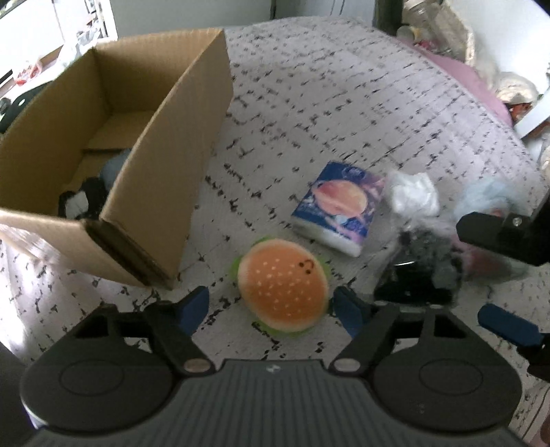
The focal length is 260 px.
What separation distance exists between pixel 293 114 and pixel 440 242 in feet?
0.61

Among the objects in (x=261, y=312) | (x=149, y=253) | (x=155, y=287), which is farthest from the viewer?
(x=155, y=287)

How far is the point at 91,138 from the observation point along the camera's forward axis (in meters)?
0.21

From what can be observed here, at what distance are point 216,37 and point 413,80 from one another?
1.054 feet

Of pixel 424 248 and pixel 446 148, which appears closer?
pixel 424 248

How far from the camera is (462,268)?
14.3 cm

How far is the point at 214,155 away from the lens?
21.9cm

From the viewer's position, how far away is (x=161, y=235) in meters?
0.12

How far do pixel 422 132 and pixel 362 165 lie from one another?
12.4 centimetres

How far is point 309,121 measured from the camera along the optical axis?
24.4 cm

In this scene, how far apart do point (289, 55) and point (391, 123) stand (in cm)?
17.6

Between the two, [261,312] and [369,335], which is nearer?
[369,335]

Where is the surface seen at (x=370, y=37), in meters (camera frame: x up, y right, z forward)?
(0.373, 0.191, 0.365)

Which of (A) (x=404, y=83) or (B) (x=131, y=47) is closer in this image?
(B) (x=131, y=47)

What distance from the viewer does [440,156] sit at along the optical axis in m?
0.24

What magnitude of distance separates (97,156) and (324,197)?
0.718ft

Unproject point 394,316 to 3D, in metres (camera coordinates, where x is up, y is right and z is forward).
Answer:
(-0.032, 0.045, 0.083)

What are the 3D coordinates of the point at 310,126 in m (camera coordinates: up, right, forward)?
(0.103, 0.038, 0.239)

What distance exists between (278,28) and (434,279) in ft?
1.45

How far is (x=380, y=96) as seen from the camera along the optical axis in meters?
0.28

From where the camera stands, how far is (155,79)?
0.20 meters

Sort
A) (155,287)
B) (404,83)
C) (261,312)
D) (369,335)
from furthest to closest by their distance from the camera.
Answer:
(404,83) > (155,287) > (261,312) > (369,335)

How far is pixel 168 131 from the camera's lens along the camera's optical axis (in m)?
0.12
